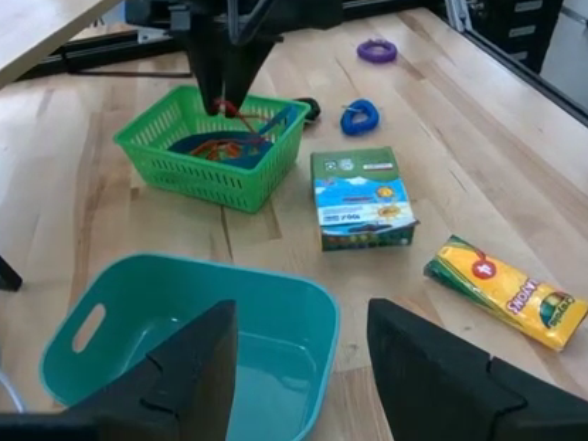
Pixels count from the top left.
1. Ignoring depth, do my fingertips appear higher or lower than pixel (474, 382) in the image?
The fingertips are higher in the image.
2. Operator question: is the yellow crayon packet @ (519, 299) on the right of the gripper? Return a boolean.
True
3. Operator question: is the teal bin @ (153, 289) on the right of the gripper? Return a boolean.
False
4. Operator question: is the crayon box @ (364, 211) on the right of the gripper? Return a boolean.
True
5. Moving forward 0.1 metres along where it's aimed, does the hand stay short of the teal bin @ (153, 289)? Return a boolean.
True
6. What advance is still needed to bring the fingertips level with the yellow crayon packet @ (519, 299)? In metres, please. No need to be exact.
0.16 metres from the fingertips.
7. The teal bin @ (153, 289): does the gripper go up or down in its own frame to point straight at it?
It's down in the gripper's frame.
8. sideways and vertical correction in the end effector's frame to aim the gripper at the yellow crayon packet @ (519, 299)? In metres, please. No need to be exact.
Move 0.15 metres right and 0.08 metres down.
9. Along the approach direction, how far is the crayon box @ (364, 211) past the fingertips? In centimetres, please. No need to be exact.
I'd say 24 centimetres.
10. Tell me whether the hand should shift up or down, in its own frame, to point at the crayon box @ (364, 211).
It's down.
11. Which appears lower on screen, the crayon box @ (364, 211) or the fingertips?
In the 2D image, the fingertips appear lower than the crayon box @ (364, 211).
